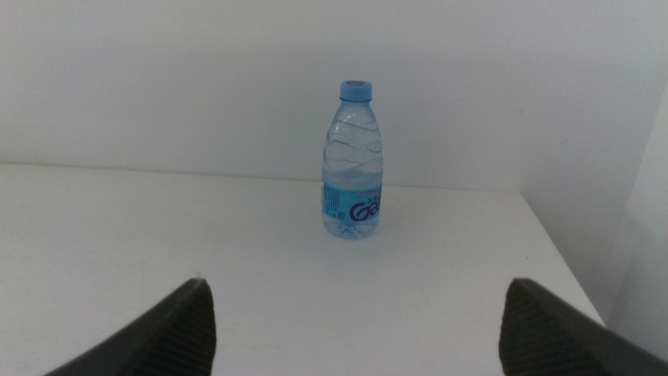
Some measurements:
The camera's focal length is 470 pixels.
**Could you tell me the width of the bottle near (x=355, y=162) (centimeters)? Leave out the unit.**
6

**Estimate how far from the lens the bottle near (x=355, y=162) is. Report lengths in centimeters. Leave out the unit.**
48

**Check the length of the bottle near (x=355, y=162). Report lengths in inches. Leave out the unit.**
7

